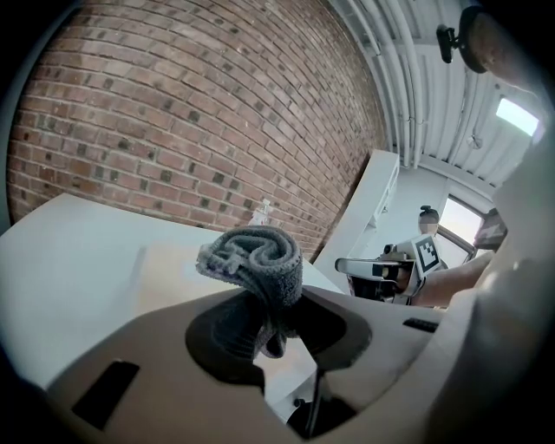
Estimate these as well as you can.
Who's closer to the camera, pixel [204, 290] or pixel [216, 193]? Answer: pixel [204, 290]
Who's closer to the camera, pixel [387, 153] or pixel [395, 203]? Answer: pixel [387, 153]
Who's closer to the camera, pixel [169, 271] or pixel [189, 180]? Answer: pixel [169, 271]
Calculate the distance from pixel [376, 214] to pixel [395, 203]. (Unit: centimeters) Answer: roughly 105.4 cm
depth from camera for pixel [376, 214]
(Unit: centimeters) Answer: roughly 107.3 cm
